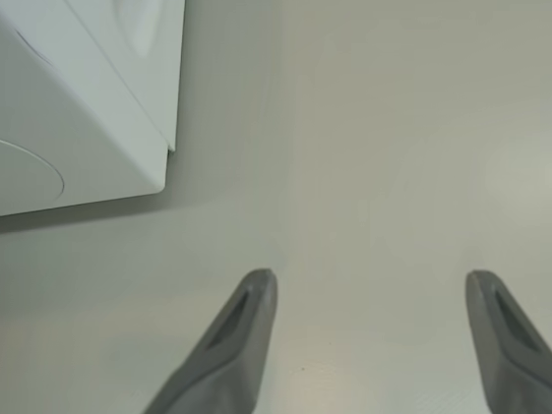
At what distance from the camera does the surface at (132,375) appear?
35 cm.
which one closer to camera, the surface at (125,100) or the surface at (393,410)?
The surface at (393,410).
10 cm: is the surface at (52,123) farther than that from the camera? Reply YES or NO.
YES.
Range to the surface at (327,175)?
39 cm.
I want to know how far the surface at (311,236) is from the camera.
37 cm.
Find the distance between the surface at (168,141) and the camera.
42 cm.
